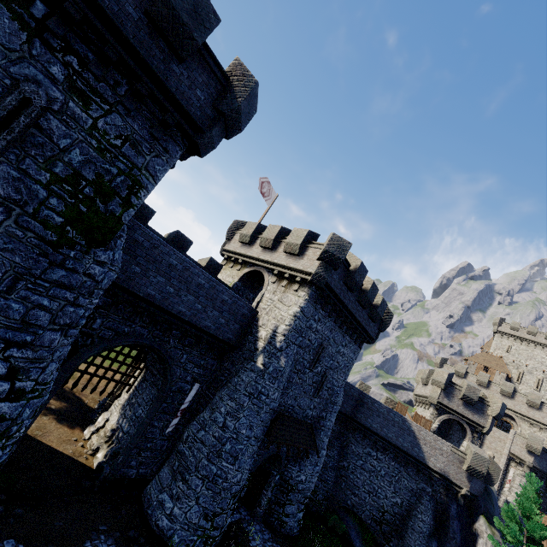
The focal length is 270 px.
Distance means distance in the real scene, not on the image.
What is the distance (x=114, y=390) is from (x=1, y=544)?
334 inches

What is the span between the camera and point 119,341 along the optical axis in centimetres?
1234

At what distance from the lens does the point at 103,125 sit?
7.80 metres

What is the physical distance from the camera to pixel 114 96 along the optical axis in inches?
308

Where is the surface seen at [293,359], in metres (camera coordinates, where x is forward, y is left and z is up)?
(16.31, -1.20, -5.12)

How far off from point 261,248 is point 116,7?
47.0ft

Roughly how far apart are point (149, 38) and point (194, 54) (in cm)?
137

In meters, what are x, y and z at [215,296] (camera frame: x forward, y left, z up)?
(15.00, 3.16, -1.24)

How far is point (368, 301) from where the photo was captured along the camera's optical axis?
63.6ft

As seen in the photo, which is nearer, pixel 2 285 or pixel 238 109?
pixel 2 285

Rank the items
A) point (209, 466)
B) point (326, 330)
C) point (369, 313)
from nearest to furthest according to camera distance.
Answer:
point (209, 466)
point (326, 330)
point (369, 313)

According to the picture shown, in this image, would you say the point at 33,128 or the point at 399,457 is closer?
the point at 33,128

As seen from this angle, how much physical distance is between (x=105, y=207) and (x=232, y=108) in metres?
5.27

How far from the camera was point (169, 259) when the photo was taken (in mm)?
12805

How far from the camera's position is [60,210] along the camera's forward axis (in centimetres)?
755

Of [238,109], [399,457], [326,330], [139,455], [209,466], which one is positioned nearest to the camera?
[238,109]

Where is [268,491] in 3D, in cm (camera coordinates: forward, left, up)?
(1769, 30, -1407)

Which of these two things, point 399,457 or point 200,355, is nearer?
point 200,355

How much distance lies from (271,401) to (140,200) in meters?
11.8

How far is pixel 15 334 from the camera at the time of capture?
23.5 ft

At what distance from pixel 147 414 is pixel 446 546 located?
25.5m

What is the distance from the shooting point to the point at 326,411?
66.8 feet

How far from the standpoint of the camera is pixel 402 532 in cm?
2259
